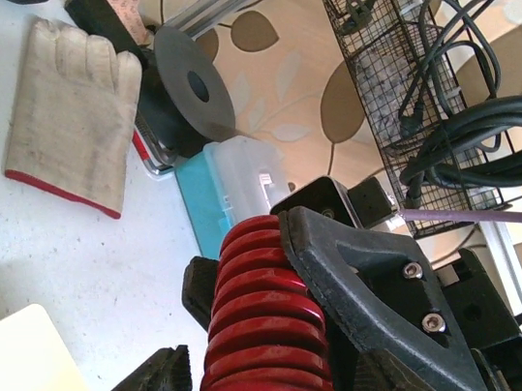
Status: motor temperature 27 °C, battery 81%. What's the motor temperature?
The motor temperature is 27 °C.

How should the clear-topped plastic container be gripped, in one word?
Gently

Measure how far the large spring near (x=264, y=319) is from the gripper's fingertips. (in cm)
1.6 cm

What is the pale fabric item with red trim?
It's a work glove.

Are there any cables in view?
Yes, black ones.

